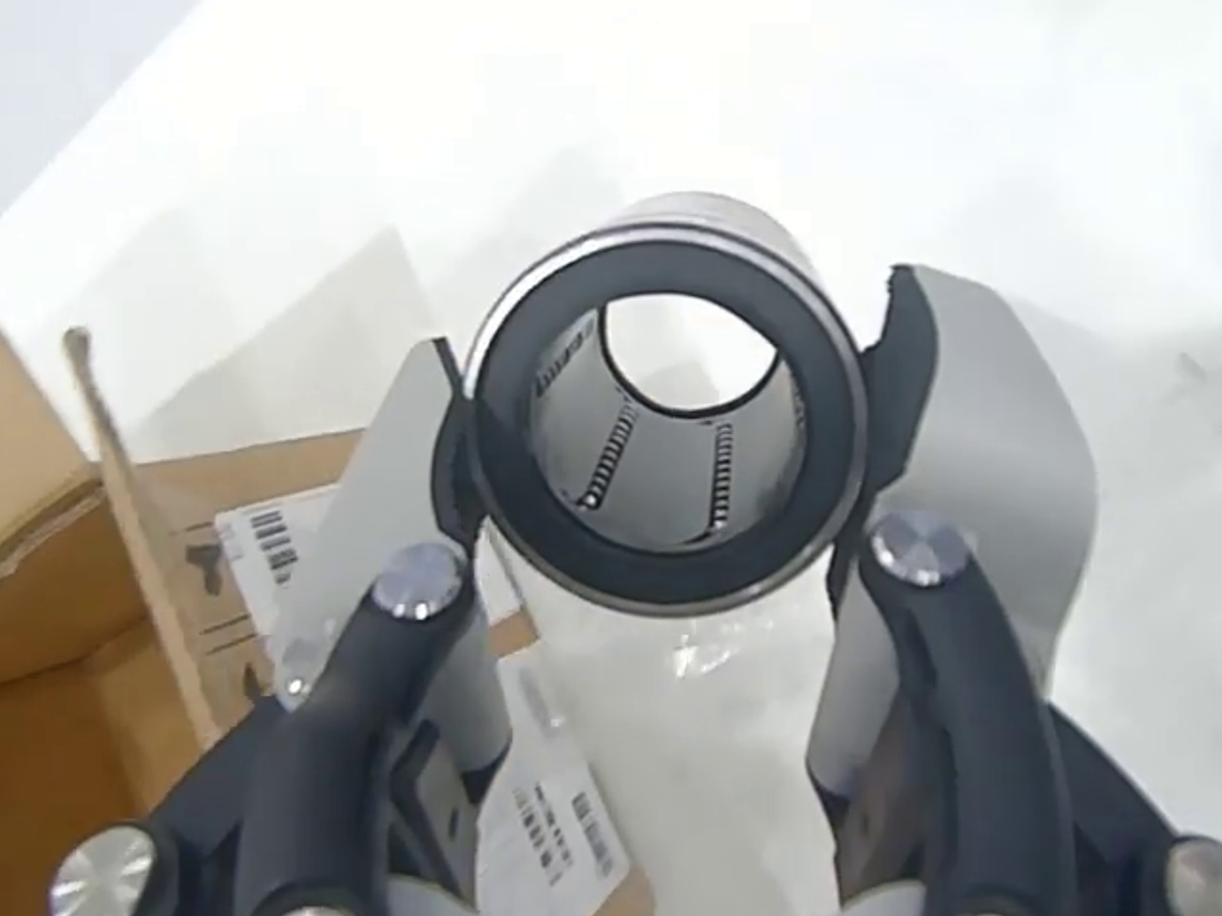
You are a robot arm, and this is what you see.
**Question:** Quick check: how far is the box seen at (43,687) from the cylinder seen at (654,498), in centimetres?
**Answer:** Around 53.3 cm.

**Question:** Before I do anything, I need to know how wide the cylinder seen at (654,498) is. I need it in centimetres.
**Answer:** Around 4.8 cm.

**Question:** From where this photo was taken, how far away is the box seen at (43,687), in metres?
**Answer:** Around 0.493 m.

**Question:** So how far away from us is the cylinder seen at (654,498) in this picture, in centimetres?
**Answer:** Around 12.3 cm.

